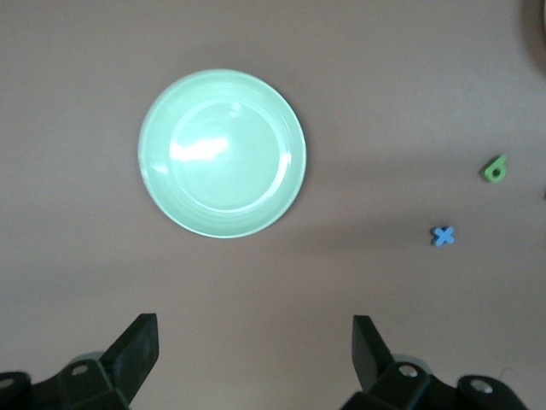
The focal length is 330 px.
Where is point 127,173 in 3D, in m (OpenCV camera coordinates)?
(-0.191, -0.045, 0.424)

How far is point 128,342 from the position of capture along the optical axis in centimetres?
12.2

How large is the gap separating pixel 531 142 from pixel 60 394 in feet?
1.752

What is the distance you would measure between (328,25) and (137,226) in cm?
35.0

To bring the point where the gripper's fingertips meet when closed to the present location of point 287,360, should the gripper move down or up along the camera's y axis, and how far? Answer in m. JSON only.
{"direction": "down", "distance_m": 0.153}

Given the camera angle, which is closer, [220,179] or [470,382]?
[470,382]

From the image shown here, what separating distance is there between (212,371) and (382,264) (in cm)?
28.4

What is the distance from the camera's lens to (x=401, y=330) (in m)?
0.462

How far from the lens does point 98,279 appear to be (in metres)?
0.445

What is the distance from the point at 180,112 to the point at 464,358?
1.688ft

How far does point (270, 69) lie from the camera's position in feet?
1.336

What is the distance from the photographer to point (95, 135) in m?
0.416

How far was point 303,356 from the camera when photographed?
0.466 meters

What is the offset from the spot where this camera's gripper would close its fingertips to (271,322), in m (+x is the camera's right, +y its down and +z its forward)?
(0.005, 0.095, 0.293)

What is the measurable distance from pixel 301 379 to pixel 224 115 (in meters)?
0.379

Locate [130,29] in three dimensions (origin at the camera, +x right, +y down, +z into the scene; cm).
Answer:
(-17.7, -21.7, 39.8)

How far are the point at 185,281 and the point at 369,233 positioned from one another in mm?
256

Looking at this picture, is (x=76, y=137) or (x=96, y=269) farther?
(x=96, y=269)

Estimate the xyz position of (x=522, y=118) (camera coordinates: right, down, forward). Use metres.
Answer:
(0.317, -0.116, 0.421)

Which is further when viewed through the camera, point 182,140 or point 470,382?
point 182,140

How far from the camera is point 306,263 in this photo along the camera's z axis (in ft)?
1.462

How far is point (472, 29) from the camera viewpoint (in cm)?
40.3

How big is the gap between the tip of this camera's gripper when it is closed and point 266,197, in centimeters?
26.9

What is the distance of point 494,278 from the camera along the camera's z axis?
1.484 feet

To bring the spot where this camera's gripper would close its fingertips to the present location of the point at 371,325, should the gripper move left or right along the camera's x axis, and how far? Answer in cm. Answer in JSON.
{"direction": "right", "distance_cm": 5.0}
